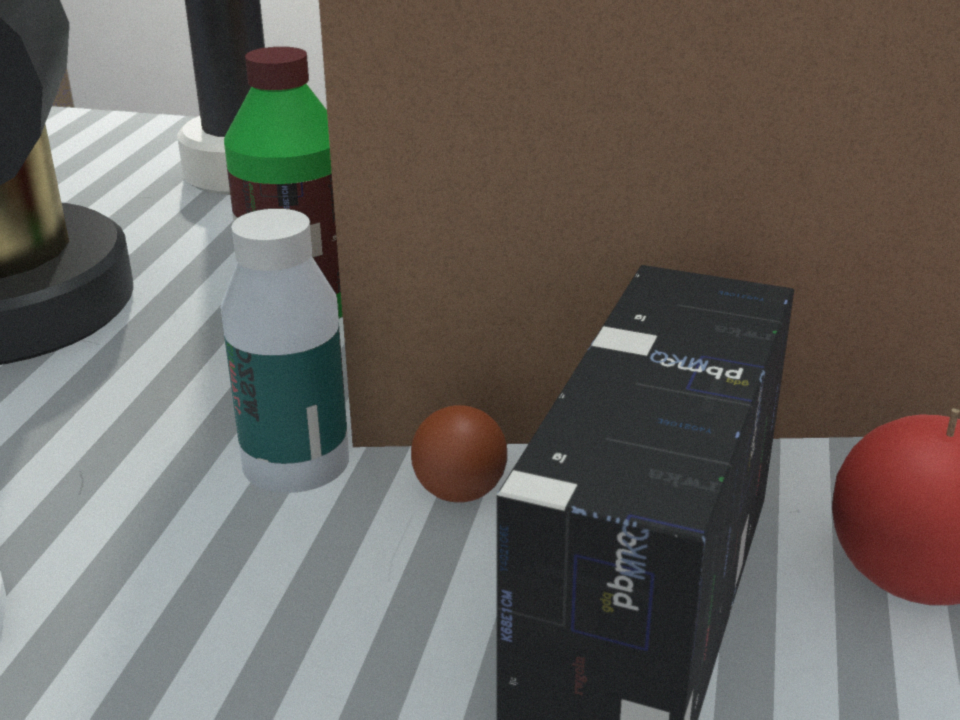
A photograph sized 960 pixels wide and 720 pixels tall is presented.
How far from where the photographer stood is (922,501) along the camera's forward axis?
1.304 feet

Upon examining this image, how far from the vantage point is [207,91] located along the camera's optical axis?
75.9 cm

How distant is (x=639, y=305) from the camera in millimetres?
424

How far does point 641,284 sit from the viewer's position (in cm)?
43.8

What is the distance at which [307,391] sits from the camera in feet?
1.55

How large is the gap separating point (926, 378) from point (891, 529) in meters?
0.13

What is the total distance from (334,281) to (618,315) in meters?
0.23

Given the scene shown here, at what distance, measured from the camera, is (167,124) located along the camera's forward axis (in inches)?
35.47

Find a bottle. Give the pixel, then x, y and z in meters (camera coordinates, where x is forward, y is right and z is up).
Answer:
[284,356], at (0.460, -0.077, 0.001)

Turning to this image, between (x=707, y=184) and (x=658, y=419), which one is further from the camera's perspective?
(x=707, y=184)

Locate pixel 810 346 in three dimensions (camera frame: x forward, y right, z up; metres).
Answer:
(0.502, 0.141, 0.006)

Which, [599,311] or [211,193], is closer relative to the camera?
[599,311]

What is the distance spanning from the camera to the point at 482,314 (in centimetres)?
49.0

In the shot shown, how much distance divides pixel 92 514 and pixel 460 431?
15.6 centimetres

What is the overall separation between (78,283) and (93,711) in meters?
0.27

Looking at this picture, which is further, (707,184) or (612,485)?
(707,184)

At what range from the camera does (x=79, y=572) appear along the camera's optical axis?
451 millimetres

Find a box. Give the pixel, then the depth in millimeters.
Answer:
(640, 504), 322 millimeters

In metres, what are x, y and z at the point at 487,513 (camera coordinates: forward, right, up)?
(0.480, 0.003, -0.063)
